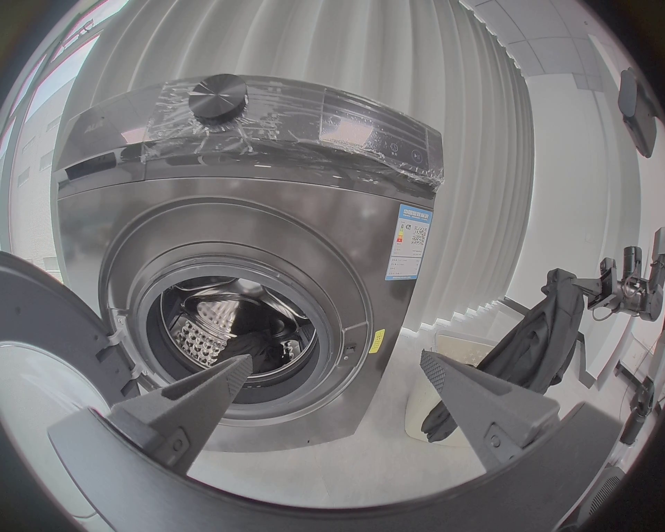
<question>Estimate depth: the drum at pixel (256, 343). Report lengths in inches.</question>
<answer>19.3 in</answer>
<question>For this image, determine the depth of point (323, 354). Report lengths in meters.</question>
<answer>0.285 m</answer>
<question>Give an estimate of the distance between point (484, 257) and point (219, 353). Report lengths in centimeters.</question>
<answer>168.1 cm</answer>
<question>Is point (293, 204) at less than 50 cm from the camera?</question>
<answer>yes</answer>
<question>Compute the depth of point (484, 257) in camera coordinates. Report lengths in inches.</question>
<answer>44.1 in</answer>
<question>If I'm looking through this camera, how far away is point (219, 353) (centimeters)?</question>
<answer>45.6 cm</answer>
